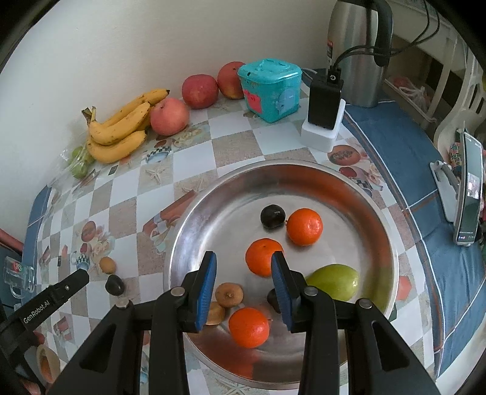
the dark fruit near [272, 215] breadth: 2.6 centimetres
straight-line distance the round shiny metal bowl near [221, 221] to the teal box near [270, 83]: 19.1 centimetres
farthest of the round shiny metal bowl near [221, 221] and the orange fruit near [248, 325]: the round shiny metal bowl
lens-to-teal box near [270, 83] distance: 20.4 centimetres
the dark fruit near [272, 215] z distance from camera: 18.7 centimetres
